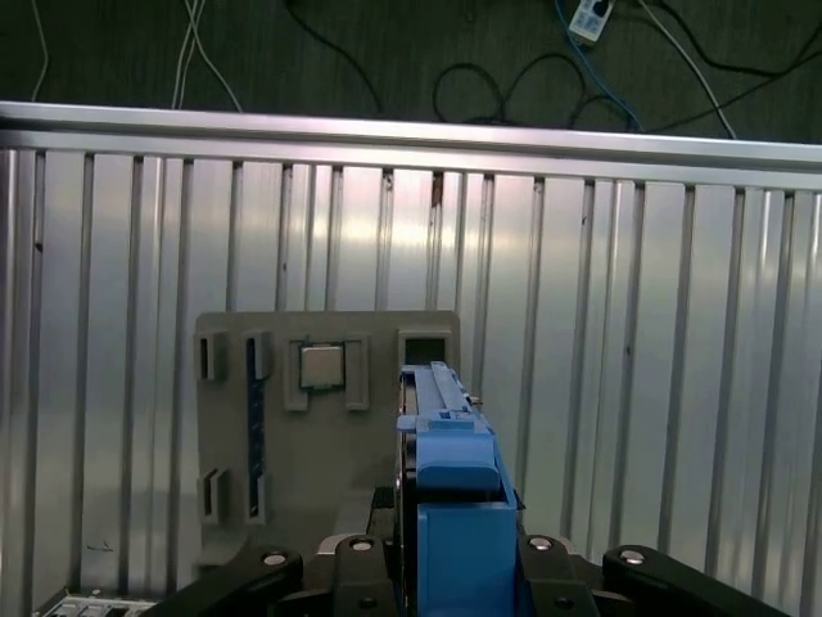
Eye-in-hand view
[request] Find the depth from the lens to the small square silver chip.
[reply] 0.391 metres
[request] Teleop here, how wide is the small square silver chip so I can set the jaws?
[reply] 0.032 metres
